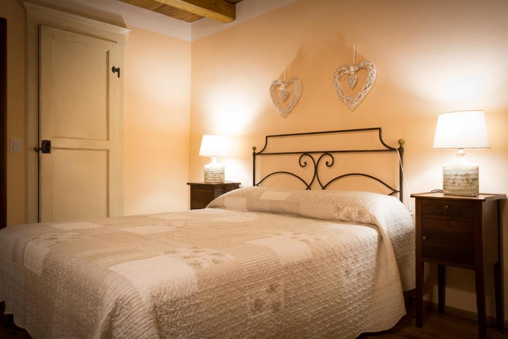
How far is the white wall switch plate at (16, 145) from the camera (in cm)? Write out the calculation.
Edges: (16, 138), (16, 153)
Real size ≈ 12.7 cm
Apparent size = 153 − 138 = 15 px
Focal length ≈ 370 px
Depth = focal length × real size / apparent size = 370 × 12.7 / 15 = 313.3 cm
